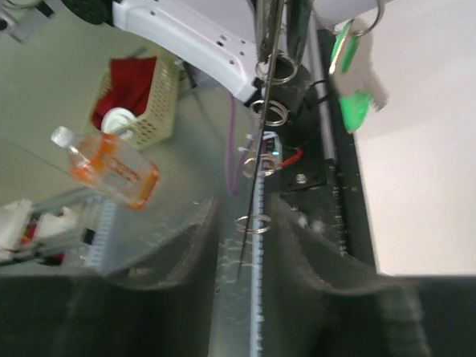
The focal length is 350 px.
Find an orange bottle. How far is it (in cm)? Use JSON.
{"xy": [109, 166], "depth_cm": 58.7}
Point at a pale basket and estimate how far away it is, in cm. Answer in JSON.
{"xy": [152, 127], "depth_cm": 72.1}
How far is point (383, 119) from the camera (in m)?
0.504
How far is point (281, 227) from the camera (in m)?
0.106
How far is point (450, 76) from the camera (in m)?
0.483
